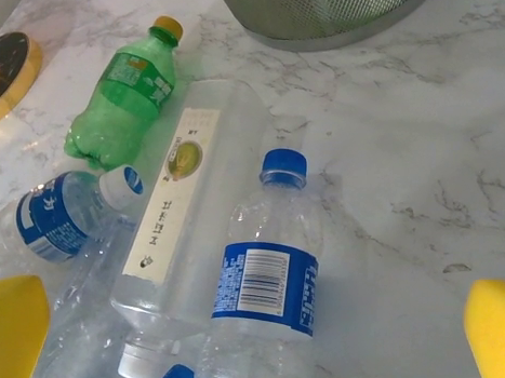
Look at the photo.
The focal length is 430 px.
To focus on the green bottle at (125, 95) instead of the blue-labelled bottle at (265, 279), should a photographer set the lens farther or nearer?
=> Farther.
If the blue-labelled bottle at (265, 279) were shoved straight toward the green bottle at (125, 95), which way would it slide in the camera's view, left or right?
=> Left.
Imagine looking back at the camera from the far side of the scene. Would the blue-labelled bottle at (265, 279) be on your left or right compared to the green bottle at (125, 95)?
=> Left.
